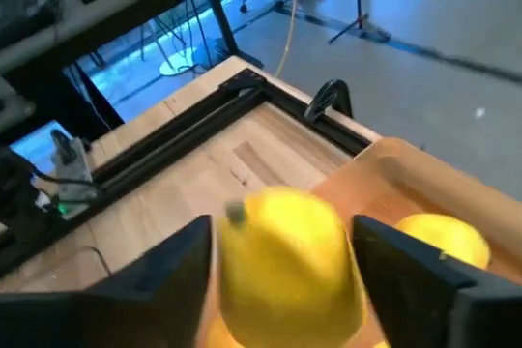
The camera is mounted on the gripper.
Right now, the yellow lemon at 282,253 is 2.1 cm from the gripper tips.
